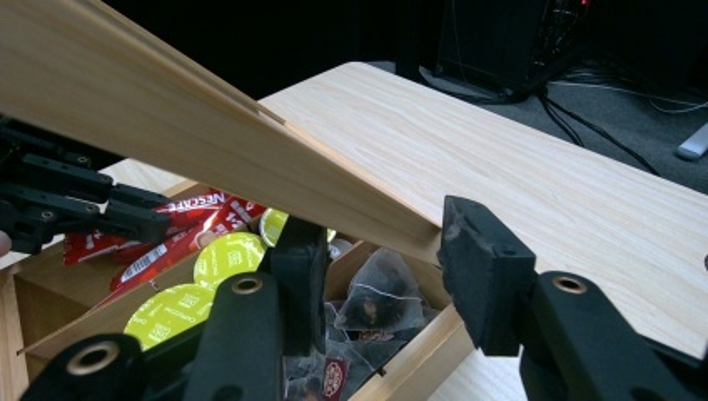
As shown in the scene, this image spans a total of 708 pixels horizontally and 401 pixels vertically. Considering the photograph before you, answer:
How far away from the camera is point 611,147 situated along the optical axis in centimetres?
141.9

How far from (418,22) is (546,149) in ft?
4.28

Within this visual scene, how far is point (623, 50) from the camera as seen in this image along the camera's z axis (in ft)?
5.39

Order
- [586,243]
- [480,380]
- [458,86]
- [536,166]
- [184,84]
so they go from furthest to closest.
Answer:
[458,86], [536,166], [586,243], [480,380], [184,84]

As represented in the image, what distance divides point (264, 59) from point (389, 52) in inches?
28.35

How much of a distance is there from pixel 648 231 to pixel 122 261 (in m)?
0.44

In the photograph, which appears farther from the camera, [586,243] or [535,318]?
[586,243]

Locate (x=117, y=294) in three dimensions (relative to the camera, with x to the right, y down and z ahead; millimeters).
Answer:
(-151, 60, 231)

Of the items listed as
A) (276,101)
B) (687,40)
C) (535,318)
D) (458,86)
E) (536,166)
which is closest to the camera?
(535,318)

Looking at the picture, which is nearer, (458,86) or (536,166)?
(536,166)

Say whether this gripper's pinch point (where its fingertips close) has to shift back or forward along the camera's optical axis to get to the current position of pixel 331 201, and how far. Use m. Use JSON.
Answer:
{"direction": "back", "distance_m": 0.035}

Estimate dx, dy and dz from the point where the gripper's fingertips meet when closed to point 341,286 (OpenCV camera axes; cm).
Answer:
(-1.6, 4.8, 12.6)

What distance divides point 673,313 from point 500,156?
0.690 feet

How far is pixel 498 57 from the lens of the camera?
1.57 meters

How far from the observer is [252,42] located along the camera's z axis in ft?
4.11

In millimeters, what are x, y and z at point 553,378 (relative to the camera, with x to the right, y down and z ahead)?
(36, 32, 64)

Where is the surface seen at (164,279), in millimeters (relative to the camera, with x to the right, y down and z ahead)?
(-121, 51, 233)

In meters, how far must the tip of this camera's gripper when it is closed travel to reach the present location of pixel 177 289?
0.16

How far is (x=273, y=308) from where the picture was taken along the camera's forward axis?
63 mm

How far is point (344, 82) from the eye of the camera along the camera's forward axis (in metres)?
0.57

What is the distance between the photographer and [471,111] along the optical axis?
48.7cm

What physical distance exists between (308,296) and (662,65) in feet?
6.44

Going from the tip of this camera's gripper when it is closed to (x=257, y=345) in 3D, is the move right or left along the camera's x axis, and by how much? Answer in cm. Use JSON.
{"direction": "left", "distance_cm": 2.3}

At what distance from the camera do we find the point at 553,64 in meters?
1.72

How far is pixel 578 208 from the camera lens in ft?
1.14

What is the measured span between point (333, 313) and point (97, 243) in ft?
0.55

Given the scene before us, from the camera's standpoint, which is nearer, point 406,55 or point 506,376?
point 506,376
